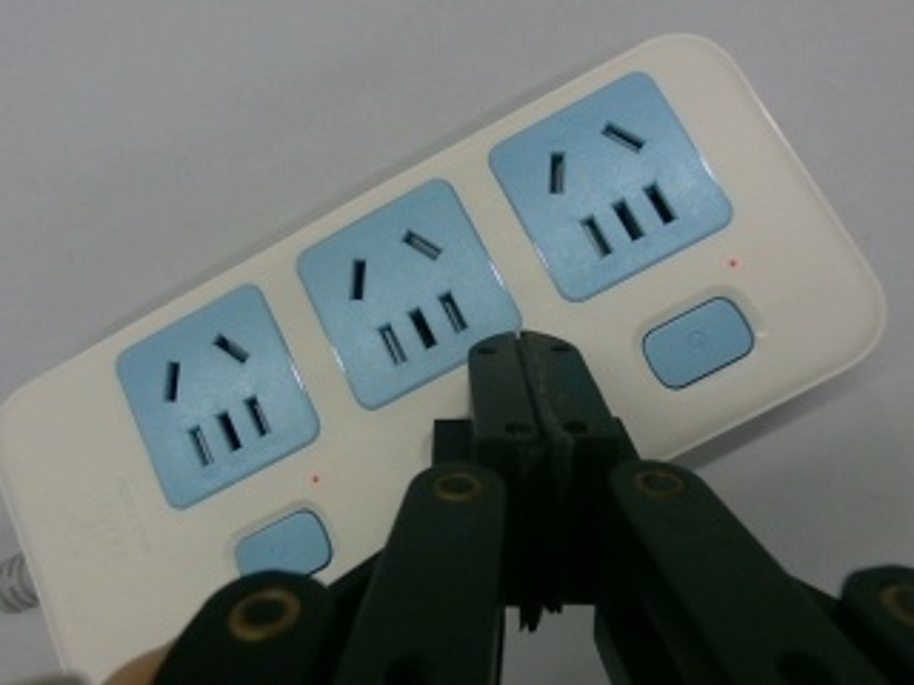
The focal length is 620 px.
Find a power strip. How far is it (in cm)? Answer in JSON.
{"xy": [621, 224], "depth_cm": 11.2}
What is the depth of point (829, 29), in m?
0.143
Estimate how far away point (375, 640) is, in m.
0.050
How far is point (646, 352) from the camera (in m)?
0.109
